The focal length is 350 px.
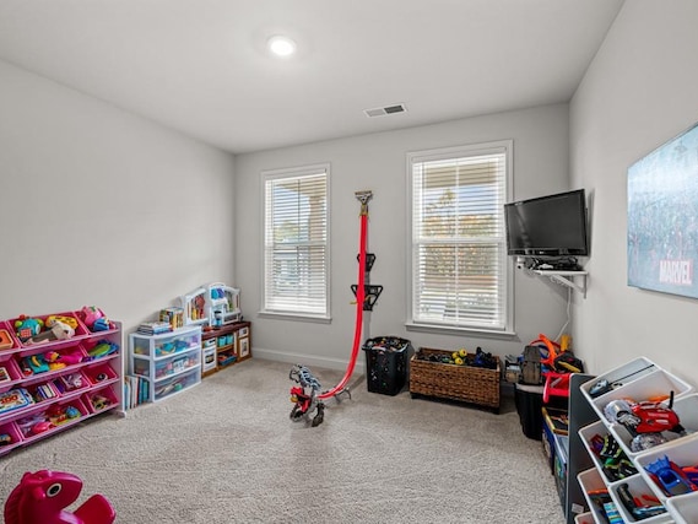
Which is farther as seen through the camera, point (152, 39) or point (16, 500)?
point (152, 39)

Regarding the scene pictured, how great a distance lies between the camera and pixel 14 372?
7.46 ft

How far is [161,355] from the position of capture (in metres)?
3.21

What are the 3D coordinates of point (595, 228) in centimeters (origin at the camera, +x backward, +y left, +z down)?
(-228, -160, -22)

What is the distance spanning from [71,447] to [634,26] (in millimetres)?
4166

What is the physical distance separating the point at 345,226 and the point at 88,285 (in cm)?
250

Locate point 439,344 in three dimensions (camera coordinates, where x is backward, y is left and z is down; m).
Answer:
(-3.54, -0.92, 0.84)

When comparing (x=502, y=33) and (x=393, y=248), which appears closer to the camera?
(x=502, y=33)

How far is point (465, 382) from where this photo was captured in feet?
9.86

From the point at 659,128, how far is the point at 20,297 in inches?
155

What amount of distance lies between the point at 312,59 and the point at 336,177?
1.66 meters

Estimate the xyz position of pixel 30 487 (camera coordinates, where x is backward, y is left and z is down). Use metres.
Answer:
(-1.21, 1.14, 0.81)

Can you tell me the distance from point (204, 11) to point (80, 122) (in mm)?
1711

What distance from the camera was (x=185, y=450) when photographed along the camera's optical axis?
7.68ft

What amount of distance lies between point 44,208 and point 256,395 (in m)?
2.33

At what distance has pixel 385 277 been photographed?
379 centimetres

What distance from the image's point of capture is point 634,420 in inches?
43.1

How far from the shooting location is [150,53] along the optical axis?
7.59 feet

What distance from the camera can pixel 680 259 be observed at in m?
1.26

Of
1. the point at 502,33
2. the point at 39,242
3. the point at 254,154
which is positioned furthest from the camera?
the point at 254,154

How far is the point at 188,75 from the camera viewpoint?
260cm

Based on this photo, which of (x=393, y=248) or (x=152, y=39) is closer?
(x=152, y=39)

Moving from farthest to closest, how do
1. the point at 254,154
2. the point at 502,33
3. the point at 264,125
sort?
the point at 254,154
the point at 264,125
the point at 502,33
